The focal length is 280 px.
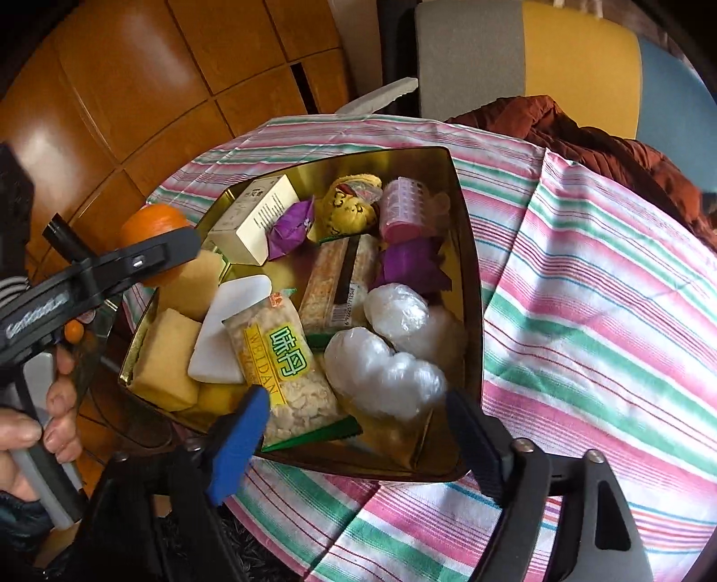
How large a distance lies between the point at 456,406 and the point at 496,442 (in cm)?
2.8

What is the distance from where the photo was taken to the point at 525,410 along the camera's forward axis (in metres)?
0.143

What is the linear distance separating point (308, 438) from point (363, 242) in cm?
15.5

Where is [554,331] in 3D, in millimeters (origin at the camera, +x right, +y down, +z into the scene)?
(143, 12, 164)

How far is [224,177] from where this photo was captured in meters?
0.478

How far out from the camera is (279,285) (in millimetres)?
253

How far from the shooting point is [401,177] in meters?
0.233

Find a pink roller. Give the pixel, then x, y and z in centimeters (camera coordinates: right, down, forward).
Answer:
(403,206), at (3.9, -8.9, 21.4)

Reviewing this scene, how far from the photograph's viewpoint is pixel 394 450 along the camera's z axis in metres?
0.148

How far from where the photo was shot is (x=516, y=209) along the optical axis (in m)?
0.230

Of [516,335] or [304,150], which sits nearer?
[516,335]

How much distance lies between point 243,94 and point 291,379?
106.3 cm

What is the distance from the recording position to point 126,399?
2.765 ft

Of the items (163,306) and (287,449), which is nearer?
(287,449)

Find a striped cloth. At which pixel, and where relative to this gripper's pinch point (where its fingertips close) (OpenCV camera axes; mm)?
(583, 314), offset (174, -37, 32)

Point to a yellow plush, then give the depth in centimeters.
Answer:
[350, 206], 22.2 centimeters

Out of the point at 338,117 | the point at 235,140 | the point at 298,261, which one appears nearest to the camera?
the point at 298,261

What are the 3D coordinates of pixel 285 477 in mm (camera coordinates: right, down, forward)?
(-47, 107, 155)

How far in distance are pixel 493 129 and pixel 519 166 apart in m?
0.199

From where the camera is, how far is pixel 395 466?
0.144 meters
